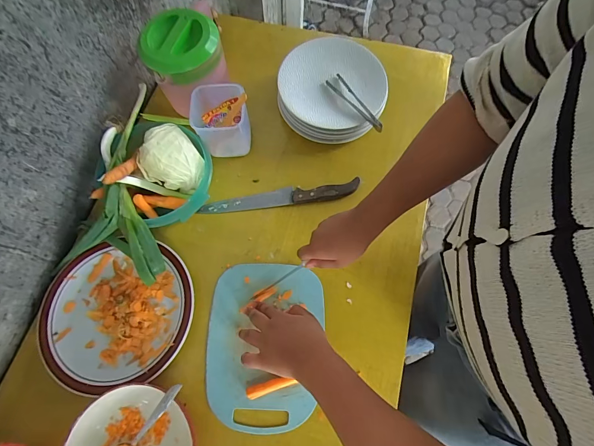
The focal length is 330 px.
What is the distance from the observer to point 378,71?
2.030ft

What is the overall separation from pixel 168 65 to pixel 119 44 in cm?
14.4

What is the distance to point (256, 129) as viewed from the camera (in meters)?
0.653

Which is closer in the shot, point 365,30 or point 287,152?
point 287,152

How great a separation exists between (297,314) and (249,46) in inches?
22.55

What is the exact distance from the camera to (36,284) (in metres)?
0.547

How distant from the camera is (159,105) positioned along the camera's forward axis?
0.685 metres

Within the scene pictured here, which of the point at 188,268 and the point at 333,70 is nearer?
the point at 188,268

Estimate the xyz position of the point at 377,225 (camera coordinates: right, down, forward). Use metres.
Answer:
(0.112, 0.004, 0.460)

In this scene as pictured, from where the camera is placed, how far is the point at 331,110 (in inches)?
23.65

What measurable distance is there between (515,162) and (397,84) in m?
0.504

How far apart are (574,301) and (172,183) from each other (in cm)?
51.3

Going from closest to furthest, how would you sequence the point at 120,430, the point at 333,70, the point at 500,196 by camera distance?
the point at 500,196 < the point at 120,430 < the point at 333,70

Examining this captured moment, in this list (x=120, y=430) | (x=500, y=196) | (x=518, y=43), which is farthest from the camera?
(x=120, y=430)

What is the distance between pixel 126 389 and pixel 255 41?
690mm

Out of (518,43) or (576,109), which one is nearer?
(576,109)

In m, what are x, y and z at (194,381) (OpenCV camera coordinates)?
(-0.158, 0.244, 0.506)

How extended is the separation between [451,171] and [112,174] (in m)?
0.470

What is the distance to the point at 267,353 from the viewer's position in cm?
44.2

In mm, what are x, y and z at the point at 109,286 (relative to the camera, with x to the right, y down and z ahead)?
(-309, 105, 542)

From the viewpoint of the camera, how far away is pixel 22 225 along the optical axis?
497mm

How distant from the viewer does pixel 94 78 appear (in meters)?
0.558

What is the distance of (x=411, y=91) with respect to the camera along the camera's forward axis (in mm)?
683
